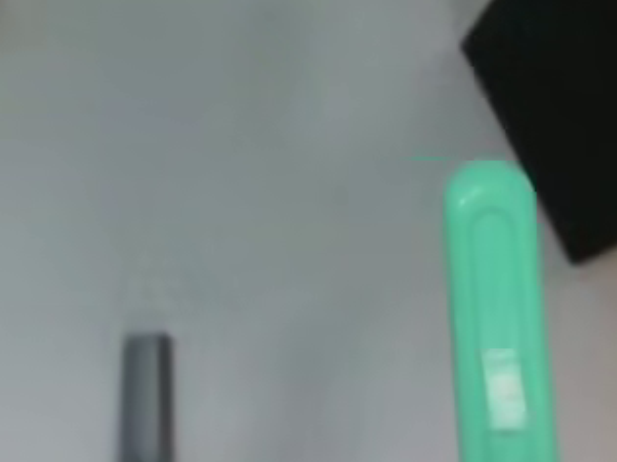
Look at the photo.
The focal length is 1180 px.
Query: If I'm looking through this camera, how far away is the surface at (431, 28)? [cm]
Result: About 33.8 cm.
Query: How far is the surface at (187, 357) located from the surface at (402, 96)? [cm]
Result: Around 9.4 cm.
Query: I'd like the distance from the camera to the surface at (257, 255). [cm]
Result: Roughly 31.7 cm.
Query: distance from camera to the surface at (402, 96)? [cm]
Result: Roughly 33.3 cm.
Query: does the camera sit more than 20 cm from the surface at (187, 357)
Return a boolean.
Result: True
Query: How much distance separates the camera from the surface at (377, 347)? [cm]
Result: Somewhere near 31.6 cm.
Query: What's the depth to the surface at (273, 267)? [cm]
Result: 31.7 cm.
Query: Distance of the surface at (55, 267) from the lens? [cm]
Result: The camera is 30.9 cm from the surface at (55, 267).
